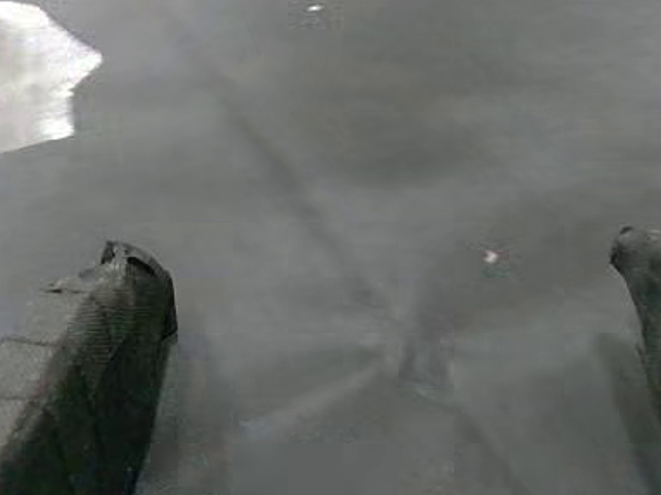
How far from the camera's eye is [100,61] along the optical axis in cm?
16.8

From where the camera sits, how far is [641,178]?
151 millimetres

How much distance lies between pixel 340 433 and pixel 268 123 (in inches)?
2.96

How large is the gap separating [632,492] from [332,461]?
0.044m

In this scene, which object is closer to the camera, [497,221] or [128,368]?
[128,368]

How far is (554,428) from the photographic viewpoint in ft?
0.362

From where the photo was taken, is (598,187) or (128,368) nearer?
(128,368)

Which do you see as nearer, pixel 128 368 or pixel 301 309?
pixel 128 368

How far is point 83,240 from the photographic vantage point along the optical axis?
0.431ft

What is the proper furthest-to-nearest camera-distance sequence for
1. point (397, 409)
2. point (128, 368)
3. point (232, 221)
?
1. point (232, 221)
2. point (397, 409)
3. point (128, 368)

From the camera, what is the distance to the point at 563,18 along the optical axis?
0.193 m

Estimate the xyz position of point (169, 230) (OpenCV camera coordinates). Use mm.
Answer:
(-30, -3, 134)

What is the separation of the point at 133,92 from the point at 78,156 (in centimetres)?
2.3

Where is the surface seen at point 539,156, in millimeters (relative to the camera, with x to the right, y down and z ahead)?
(47, -20, 154)

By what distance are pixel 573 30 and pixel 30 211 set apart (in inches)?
5.76

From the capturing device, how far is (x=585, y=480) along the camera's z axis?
10.4 centimetres

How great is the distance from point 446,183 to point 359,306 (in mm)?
38

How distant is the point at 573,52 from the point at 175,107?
10.5cm

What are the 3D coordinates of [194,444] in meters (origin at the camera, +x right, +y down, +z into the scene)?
(-0.020, 0.029, 0.107)

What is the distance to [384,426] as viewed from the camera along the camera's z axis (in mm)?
110

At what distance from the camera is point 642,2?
0.201 meters

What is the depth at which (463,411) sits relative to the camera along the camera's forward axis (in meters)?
0.112

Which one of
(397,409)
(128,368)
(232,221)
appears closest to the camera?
(128,368)
